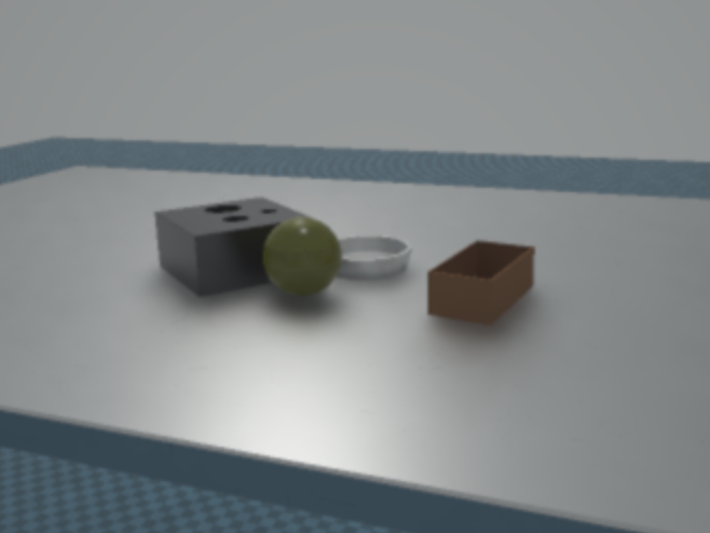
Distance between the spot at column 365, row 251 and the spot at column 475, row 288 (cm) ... 20.6 cm
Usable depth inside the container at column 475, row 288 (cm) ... 3.4 cm
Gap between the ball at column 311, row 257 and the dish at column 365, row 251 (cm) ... 1.6 cm
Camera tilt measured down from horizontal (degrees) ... 17 deg
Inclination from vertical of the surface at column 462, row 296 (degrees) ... 0 deg
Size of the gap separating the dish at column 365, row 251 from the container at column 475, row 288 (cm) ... 6.4 cm
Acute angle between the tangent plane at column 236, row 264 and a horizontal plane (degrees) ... 90 deg
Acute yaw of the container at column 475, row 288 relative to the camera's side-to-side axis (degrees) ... 60 deg
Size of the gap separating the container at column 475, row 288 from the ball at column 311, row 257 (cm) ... 8.2 cm
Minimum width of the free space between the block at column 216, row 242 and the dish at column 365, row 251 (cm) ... 0.8 cm
